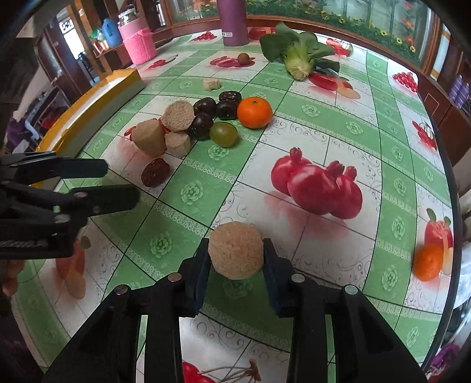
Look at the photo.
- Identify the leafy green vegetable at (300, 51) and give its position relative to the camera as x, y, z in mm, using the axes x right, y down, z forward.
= (101, -222, 196)
